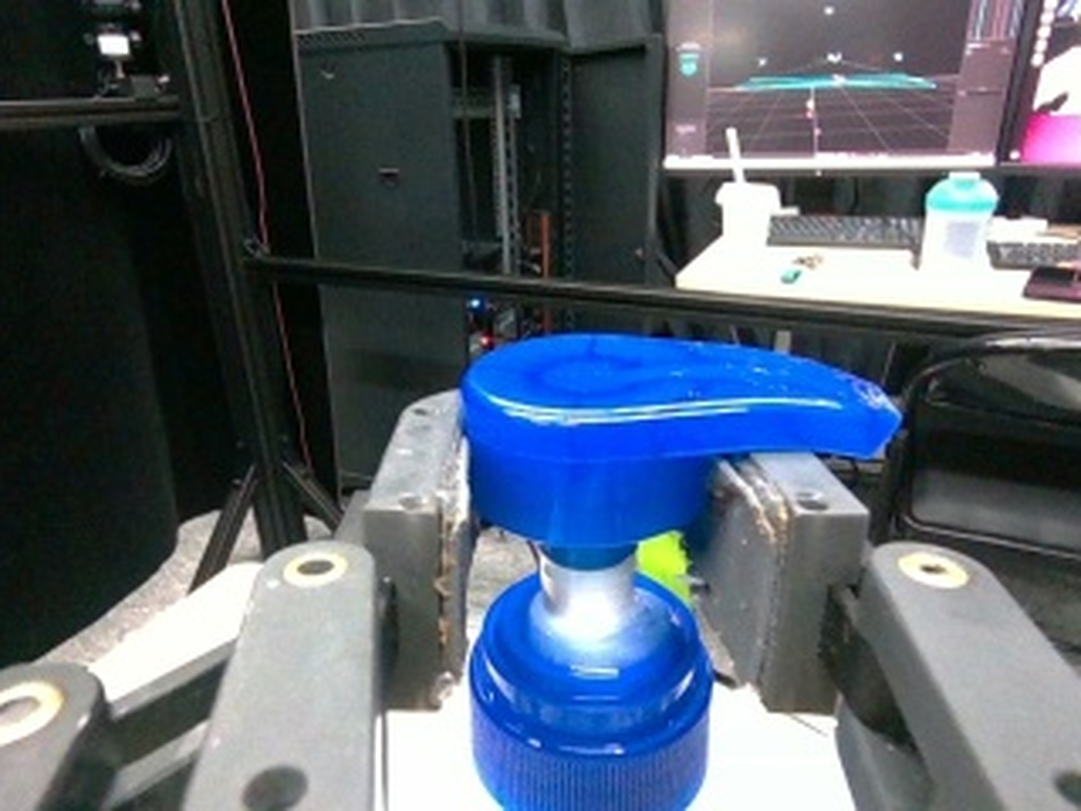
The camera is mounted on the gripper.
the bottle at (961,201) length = 0.133 m.
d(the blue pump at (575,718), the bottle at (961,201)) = 1.159 m.
